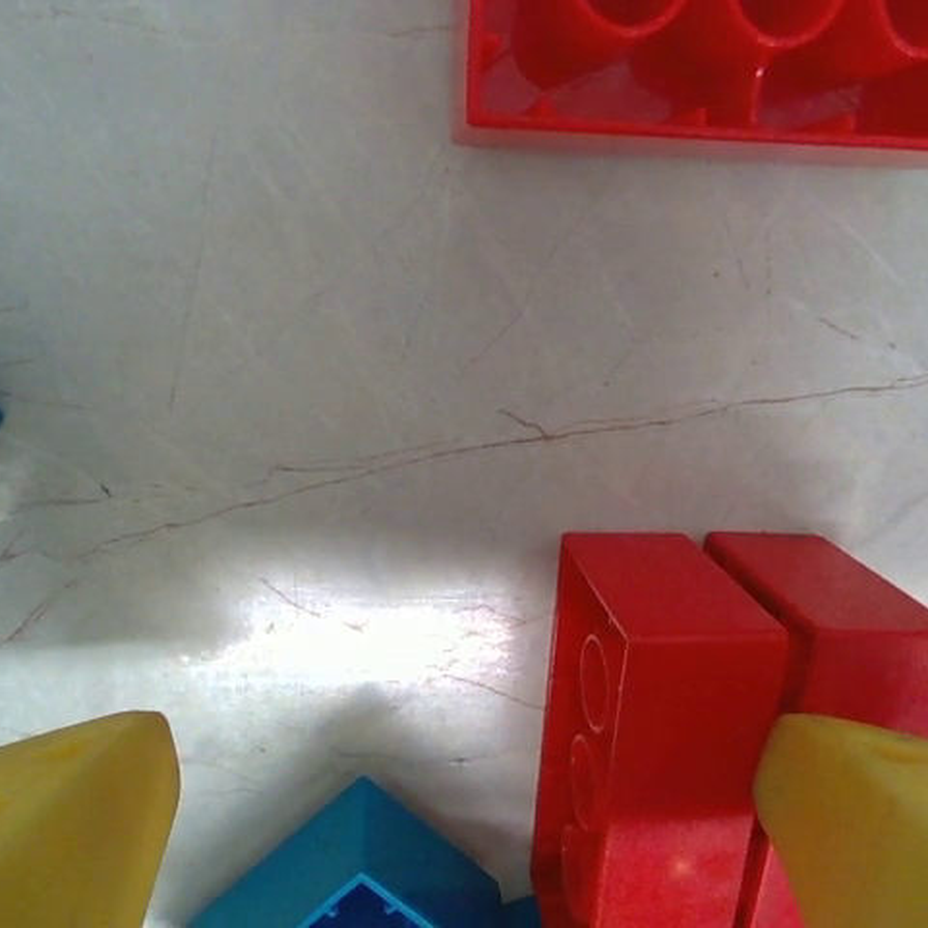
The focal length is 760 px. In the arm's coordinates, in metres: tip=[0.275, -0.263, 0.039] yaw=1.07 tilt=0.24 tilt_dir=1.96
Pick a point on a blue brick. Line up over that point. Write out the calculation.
Blue brick: pixel (366, 865)
Going straight down, the gripper lands at: (449, 654)
Error right in the picture ≈ -0.014 m
Error up in the picture ≈ -0.019 m
Picture right, in the arm's axes = (cos(yaw), sin(yaw)) = (cos(1.07), sin(1.07)) = (0.480, 0.877)
Picture up, in the arm's axes = (-sin(yaw), cos(yaw)) = (-0.877, 0.480)
Move = error right · picture right + error up · picture up = -0.014 · (0.480, 0.877) + (-0.019) · (-0.877, 0.480) = (0.010, -0.021) m
New position = tip + move = (0.275, -0.263) + (0.010, -0.021) = (0.285, -0.284) m
Length of the move = √(0.010² + (-0.021)²) = 0.023 m
Already lined up (within 0.02 m)? 0.023 ≥ 0.02, so no
